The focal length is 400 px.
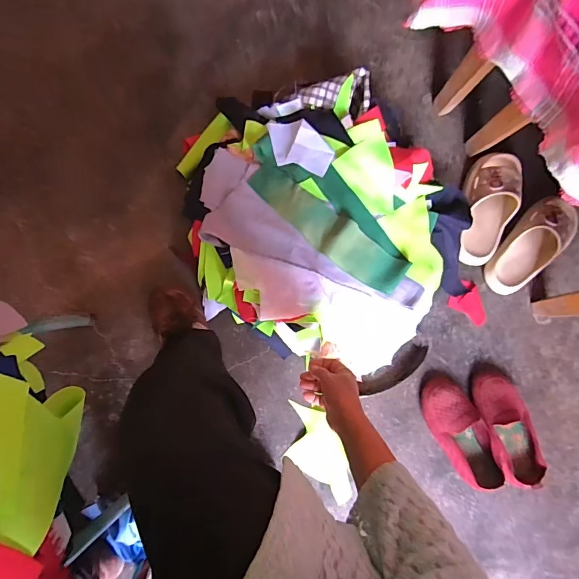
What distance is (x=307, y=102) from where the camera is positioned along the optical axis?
76.3 cm

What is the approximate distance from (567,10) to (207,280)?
578 mm

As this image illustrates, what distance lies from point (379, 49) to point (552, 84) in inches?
17.83

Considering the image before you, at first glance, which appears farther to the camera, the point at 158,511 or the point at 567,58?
the point at 567,58

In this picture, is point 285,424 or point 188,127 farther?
point 188,127

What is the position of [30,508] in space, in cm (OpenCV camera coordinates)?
(-21.7, 18.4, 29.9)

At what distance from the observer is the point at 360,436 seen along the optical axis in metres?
0.495

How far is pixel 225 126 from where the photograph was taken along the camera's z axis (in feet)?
2.555

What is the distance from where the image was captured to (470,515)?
77.2 centimetres

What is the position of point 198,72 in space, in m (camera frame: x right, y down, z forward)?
(-0.195, -0.446, 0.858)

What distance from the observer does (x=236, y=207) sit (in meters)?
0.713

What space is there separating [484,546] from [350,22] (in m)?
1.081

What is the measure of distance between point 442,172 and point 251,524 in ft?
2.503

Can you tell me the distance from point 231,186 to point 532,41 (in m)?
0.444

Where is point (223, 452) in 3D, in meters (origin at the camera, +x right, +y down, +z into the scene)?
(-0.067, 0.164, 0.380)

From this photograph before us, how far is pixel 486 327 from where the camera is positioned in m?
0.832

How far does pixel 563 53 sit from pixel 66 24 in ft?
2.924

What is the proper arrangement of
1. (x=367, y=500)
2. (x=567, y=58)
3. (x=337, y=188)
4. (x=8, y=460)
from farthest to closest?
(x=337, y=188) → (x=567, y=58) → (x=367, y=500) → (x=8, y=460)

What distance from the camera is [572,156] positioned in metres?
0.496

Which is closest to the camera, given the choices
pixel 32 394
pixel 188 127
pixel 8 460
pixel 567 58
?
pixel 8 460

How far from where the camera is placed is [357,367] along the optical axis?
0.747 meters

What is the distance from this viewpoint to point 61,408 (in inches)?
14.23
